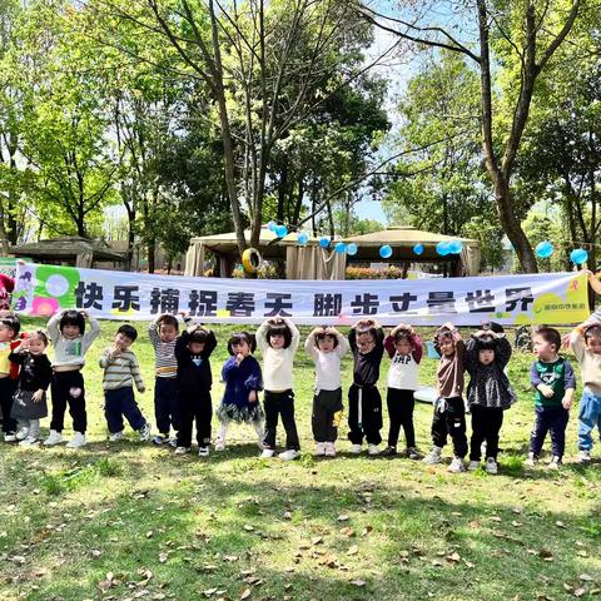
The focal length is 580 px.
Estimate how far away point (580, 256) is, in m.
7.44
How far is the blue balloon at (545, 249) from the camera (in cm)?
803.5
